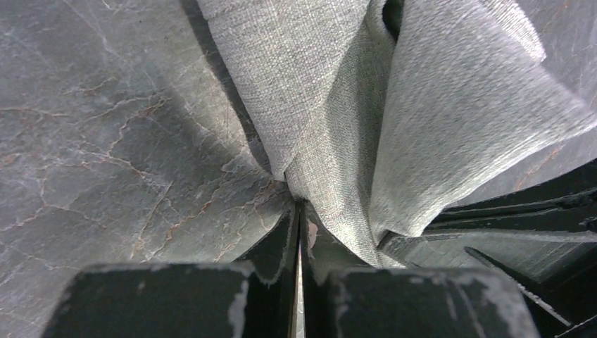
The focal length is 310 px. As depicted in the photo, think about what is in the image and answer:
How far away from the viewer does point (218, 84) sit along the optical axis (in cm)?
11.6

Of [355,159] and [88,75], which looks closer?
[88,75]

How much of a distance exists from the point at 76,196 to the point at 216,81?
6.4cm

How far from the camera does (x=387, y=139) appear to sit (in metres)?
0.12

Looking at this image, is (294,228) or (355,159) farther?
(355,159)

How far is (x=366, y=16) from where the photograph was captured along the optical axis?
0.12m

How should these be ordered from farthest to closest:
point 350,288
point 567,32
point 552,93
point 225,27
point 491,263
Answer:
point 567,32 → point 491,263 → point 225,27 → point 552,93 → point 350,288

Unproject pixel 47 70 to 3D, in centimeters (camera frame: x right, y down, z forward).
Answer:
(-7.7, -3.0, 9.1)

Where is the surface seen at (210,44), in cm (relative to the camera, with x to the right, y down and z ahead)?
(-3.4, -4.5, 10.9)

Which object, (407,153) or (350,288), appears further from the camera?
(407,153)

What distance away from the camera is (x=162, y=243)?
12.7cm

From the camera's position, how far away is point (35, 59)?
0.09 metres

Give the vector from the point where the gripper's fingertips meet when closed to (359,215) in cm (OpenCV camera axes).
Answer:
(3.0, 0.4, 0.5)

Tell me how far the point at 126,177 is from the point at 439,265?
0.454ft

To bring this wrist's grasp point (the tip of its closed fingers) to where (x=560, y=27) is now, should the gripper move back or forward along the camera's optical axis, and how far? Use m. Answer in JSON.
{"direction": "forward", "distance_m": 0.062}

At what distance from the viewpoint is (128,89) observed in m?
0.10

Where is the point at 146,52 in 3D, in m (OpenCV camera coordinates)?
(-0.053, -0.039, 0.101)

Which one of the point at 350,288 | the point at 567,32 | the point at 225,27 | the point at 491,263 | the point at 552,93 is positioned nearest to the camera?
the point at 350,288

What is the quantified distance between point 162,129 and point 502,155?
0.11 meters

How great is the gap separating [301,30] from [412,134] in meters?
0.05

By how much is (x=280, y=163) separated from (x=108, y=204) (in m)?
0.07

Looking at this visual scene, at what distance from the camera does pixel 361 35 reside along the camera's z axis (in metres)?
0.12

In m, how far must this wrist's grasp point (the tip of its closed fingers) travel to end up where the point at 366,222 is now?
0.04

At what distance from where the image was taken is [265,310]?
48 millimetres

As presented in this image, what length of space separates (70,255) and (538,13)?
0.28 meters

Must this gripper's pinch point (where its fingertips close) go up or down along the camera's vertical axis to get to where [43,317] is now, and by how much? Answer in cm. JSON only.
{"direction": "down", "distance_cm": 3.7}

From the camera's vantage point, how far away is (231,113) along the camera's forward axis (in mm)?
122
